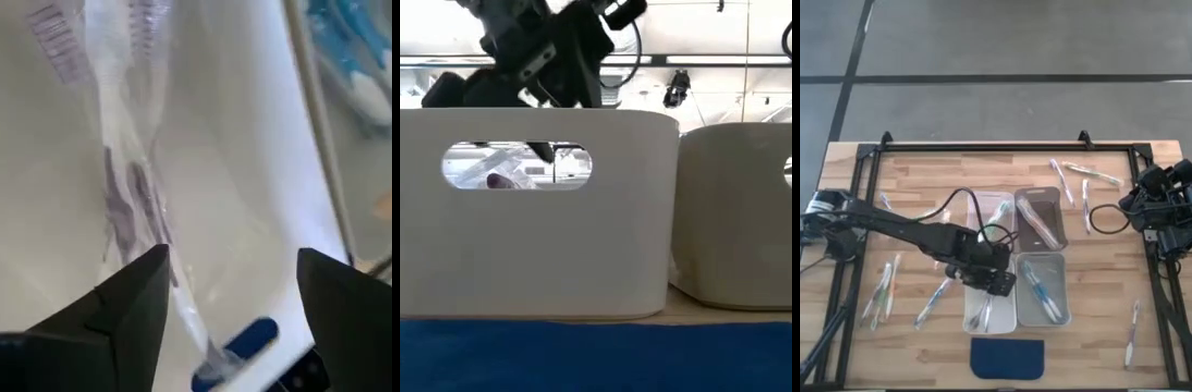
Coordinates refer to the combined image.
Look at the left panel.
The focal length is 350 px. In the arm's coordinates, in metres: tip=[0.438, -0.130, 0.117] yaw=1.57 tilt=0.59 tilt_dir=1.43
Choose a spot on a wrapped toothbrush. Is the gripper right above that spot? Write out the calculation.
Wrapped toothbrush: pixel (136, 186)
Going straight down, the gripper lands at: (123, 176)
Gap right in the image ≈ 0.006 m
Gap up in the image ≈ -0.007 m
Image right, in the arm's axes = (cos(yaw), sin(yaw)) = (cos(1.57), sin(1.57)) = (0.001, 1.000)
Image up, in the arm's axes = (-sin(yaw), cos(yaw)) = (-1.000, 0.001)
Move = gap right × image right + gap up × image up = 0.006 × (0.001, 1.000) + (-0.007) × (-1.000, 0.001) = (0.007, 0.006) m
Target = tip + move = (0.438, -0.130) + (0.007, 0.006) = (0.445, -0.124) m
Length of the move = √(0.007² + 0.006²) = 0.009 m
Lined up (within 0.02 m)? 0.009 < 0.02, so yes
